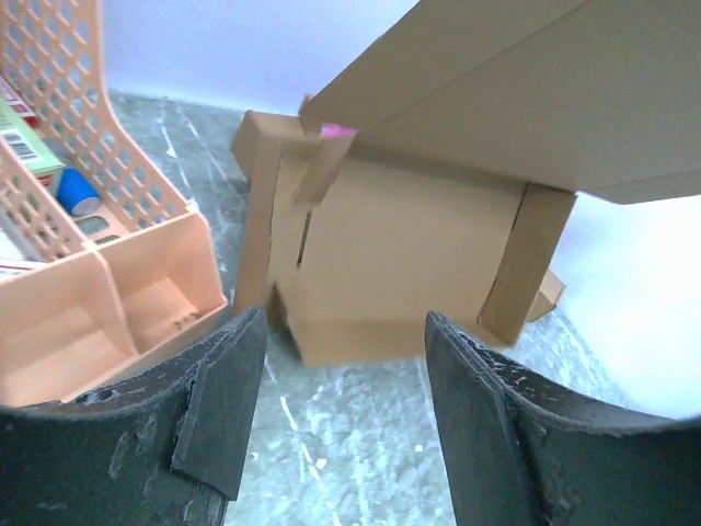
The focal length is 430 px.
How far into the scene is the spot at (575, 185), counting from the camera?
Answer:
40.5 cm
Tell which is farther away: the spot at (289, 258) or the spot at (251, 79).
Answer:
The spot at (251, 79)
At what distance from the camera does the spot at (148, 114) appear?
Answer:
48.7 cm
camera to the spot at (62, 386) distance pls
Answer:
26.5 cm
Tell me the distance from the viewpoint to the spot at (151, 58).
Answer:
49.9 cm
